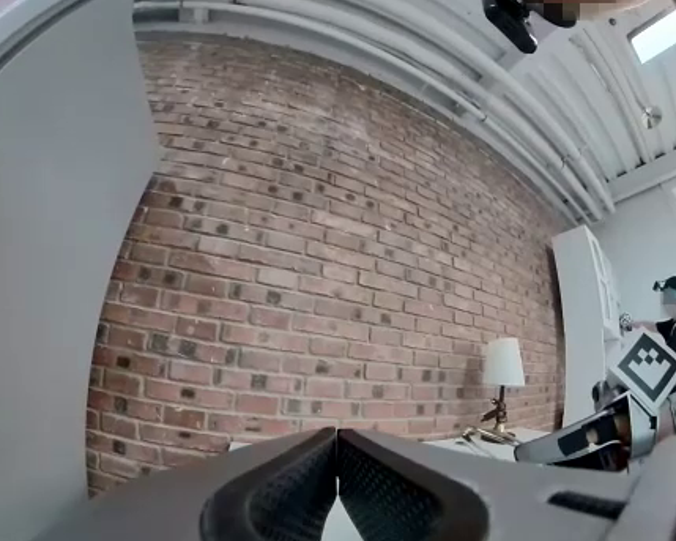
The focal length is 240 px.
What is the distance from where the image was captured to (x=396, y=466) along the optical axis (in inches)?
2.35

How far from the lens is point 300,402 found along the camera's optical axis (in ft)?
1.858

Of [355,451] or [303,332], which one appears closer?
[355,451]

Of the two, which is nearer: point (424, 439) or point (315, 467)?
point (315, 467)

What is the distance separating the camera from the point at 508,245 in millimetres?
1178

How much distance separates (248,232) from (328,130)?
57.5 centimetres

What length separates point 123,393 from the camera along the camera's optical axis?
1.353 feet

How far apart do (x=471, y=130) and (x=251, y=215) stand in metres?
1.651

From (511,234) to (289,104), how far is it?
1.316 m

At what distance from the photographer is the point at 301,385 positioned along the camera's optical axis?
58.4 centimetres

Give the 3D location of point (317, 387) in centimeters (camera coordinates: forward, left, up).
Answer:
(59.8, 5.6, -32.0)

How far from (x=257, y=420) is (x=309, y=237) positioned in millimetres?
549

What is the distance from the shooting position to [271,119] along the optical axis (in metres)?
0.853

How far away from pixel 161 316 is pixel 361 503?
0.645m

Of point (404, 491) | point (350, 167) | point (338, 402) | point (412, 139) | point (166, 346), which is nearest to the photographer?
point (404, 491)

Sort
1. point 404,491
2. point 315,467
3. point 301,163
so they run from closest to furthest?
point 404,491
point 315,467
point 301,163

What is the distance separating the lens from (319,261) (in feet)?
2.383

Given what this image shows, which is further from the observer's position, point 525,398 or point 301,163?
point 525,398

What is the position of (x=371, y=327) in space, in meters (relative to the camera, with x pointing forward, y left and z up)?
(0.717, -0.104, -0.174)

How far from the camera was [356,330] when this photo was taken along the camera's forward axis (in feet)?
2.283

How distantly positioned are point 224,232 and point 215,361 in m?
0.361

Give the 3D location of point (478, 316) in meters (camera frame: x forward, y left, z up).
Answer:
(0.915, -0.597, -0.176)

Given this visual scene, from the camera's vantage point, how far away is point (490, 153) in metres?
1.478
